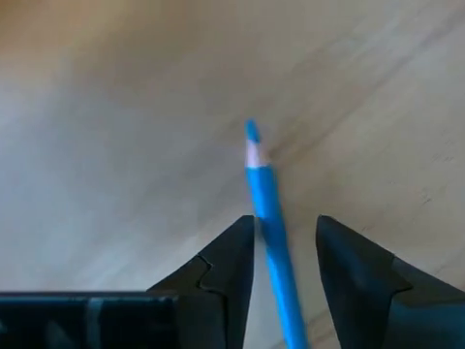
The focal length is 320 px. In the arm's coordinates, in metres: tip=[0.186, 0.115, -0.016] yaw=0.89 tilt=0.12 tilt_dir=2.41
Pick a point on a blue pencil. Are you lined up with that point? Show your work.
Blue pencil: at (262, 179)
Where the gripper would land: (290, 231)
Gap right in the picture ≈ -0.010 m
Gap up in the picture ≈ 0.019 m
Picture right, in the arm's axes = (cos(yaw), sin(yaw)) = (cos(0.89), sin(0.89)) = (0.629, 0.777)
Picture up, in the arm's axes = (-sin(yaw), cos(yaw)) = (-0.777, 0.629)
Move = gap right · picture right + gap up · picture up = -0.010 · (0.629, 0.777) + 0.019 · (-0.777, 0.629) = (-0.021, 0.004) m
New position = tip + move = (0.186, 0.115) + (-0.021, 0.004) = (0.165, 0.119) m
Distance to move = √((-0.021)² + 0.004²) = 0.021 m
Lined up (within 0.02 m)? 0.021 ≥ 0.02, so no
